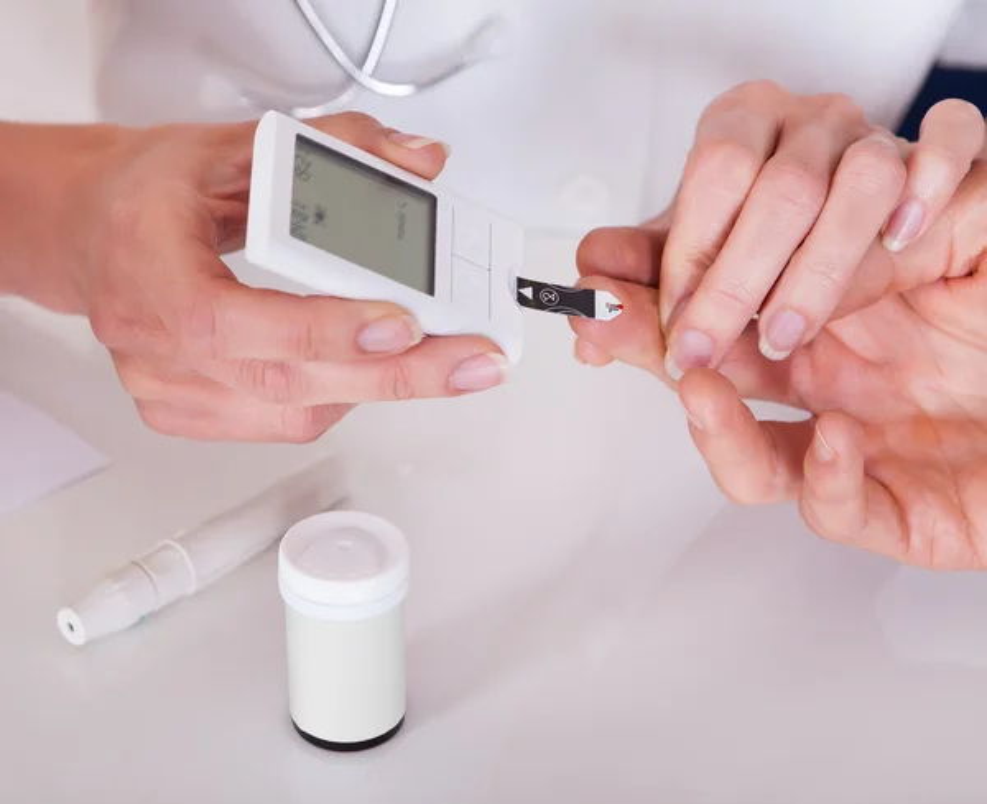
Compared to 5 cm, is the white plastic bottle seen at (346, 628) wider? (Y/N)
N.

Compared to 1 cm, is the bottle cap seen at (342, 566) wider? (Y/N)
Y.

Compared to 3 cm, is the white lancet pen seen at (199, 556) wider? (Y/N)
N.

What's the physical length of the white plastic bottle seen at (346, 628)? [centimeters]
5.5

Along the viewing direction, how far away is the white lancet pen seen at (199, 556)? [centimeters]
46.0

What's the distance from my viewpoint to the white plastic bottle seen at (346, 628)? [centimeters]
40.5

